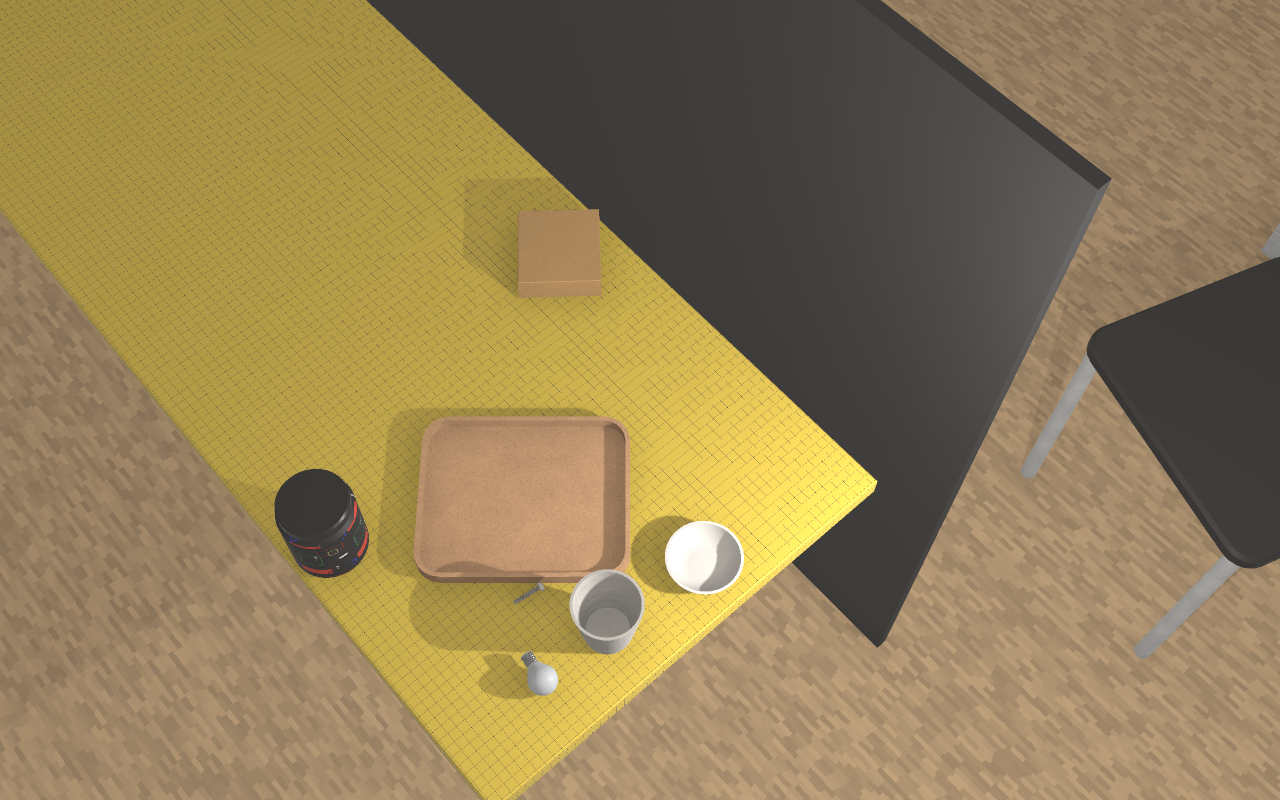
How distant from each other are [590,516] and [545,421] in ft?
0.406

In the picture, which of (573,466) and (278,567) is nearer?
(573,466)

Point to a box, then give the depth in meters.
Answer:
(559, 253), 1.674 meters

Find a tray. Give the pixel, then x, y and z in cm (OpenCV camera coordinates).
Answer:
[522,499], at (-13.0, 11.0, 155.1)

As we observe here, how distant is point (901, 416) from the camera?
188.0cm

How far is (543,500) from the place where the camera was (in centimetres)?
155.1

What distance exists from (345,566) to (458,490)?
150mm

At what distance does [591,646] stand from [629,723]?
0.978 metres

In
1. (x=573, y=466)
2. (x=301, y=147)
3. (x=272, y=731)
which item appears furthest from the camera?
(x=272, y=731)

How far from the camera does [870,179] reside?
159.9 cm

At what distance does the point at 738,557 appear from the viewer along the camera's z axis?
1.504 m

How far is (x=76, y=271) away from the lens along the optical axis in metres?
1.694

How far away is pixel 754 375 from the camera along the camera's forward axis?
1634 millimetres

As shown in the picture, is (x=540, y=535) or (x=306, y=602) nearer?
(x=540, y=535)

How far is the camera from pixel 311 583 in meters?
1.504

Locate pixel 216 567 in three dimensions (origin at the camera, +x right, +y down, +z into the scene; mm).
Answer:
(-759, 300, 2516)

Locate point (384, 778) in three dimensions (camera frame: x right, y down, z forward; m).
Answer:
(-0.425, 0.630, 2.338)

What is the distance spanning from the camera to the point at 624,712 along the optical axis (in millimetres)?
2396

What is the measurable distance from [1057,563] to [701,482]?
120.5 cm
